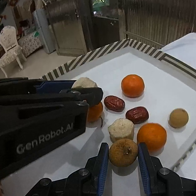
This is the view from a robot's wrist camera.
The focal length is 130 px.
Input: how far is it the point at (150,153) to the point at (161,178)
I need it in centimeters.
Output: 7.0 cm
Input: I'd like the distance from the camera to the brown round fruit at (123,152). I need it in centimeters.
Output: 10.2 cm
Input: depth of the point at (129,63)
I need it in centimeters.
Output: 25.6 cm
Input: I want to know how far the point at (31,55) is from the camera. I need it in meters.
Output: 2.821 m
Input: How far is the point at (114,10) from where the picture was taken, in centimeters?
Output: 114.1 cm
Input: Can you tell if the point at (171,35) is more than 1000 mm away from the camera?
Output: no
